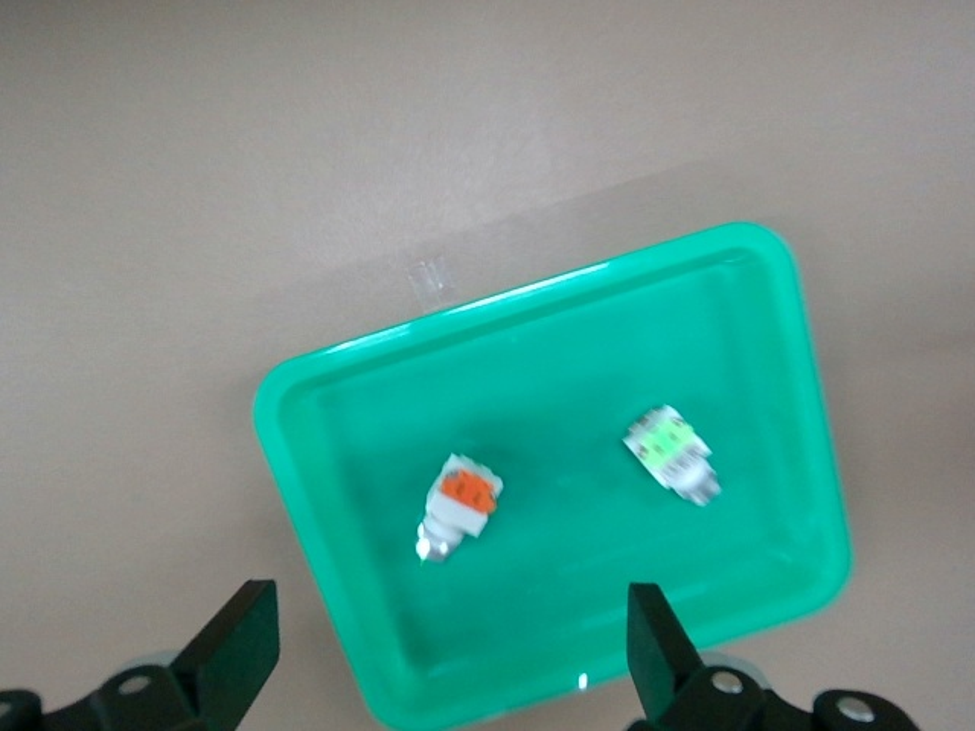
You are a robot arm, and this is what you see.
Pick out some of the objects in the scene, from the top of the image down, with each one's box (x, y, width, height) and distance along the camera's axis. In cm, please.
1. green plastic tray: [254, 224, 596, 507], 37.7 cm
2. white orange plastic connector: [416, 454, 87, 106], 35.7 cm

